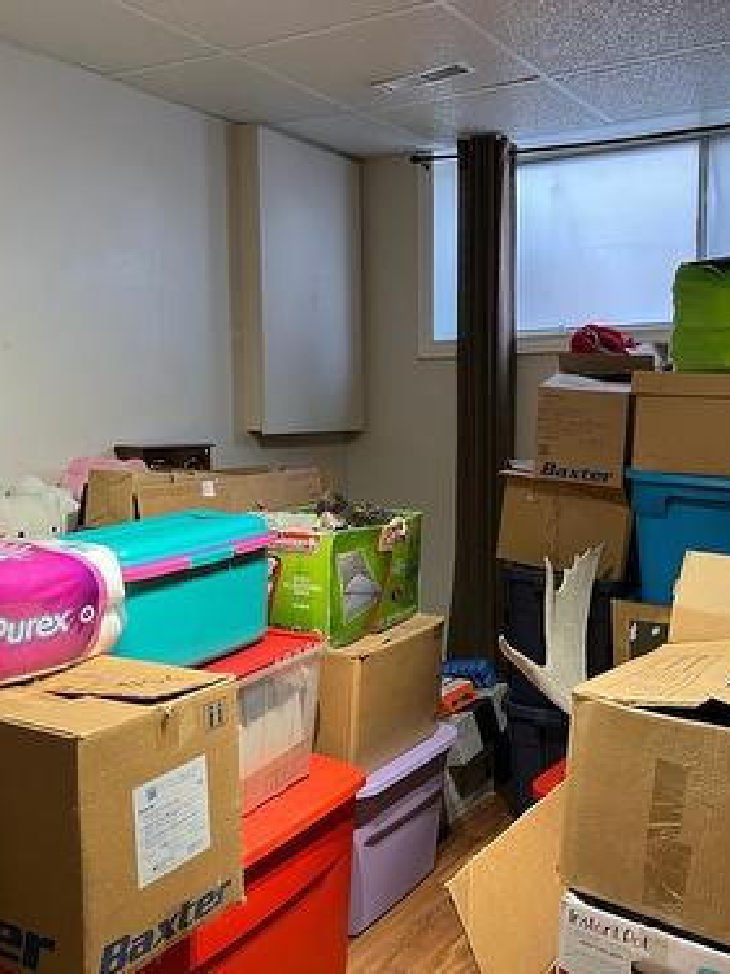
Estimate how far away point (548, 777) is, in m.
2.24
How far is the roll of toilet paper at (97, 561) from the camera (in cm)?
147.5
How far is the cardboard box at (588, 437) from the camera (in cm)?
274.6
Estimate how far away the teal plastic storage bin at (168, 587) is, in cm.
174.4
